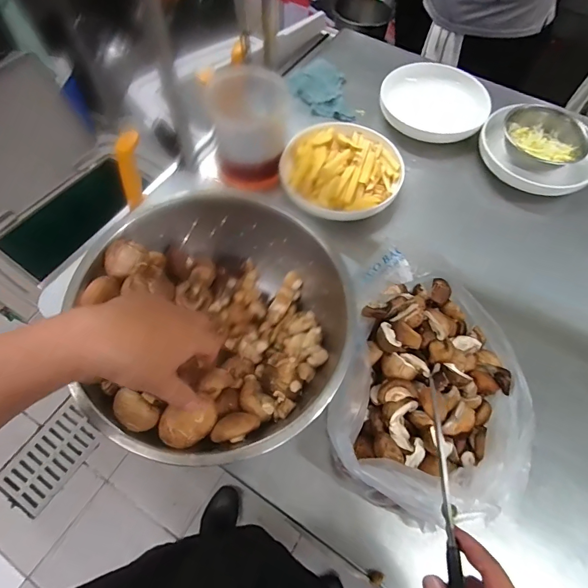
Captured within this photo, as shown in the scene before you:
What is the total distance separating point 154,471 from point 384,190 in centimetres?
114.9

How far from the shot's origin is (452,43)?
4.401ft

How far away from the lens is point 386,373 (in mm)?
501

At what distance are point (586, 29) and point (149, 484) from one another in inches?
87.20

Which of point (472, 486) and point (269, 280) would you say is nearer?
point (472, 486)

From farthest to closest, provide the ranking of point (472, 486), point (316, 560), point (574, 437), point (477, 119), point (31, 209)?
point (316, 560)
point (31, 209)
point (477, 119)
point (574, 437)
point (472, 486)

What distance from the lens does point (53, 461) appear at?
1.31 metres

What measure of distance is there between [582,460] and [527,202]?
1.612 ft

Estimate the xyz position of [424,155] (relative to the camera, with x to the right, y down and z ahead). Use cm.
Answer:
(29.1, -30.7, 86.4)

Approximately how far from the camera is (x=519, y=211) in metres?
0.80

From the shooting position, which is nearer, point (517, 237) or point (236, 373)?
point (236, 373)

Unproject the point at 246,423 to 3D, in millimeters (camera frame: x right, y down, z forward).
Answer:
(-48, 132, 395)

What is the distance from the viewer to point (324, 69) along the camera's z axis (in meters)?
0.89

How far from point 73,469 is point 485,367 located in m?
1.34

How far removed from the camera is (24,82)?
2.809ft

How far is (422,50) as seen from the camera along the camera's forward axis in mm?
1394

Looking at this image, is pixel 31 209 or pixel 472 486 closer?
pixel 472 486

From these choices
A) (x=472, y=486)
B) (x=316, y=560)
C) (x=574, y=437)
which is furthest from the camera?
(x=316, y=560)

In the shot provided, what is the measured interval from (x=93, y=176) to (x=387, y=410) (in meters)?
0.95

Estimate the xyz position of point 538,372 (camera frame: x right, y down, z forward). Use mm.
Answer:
(372, 120, 591)

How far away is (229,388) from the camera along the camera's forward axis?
0.44m

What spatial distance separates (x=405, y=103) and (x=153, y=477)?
130.5 centimetres

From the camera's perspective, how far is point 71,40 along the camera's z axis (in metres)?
1.85
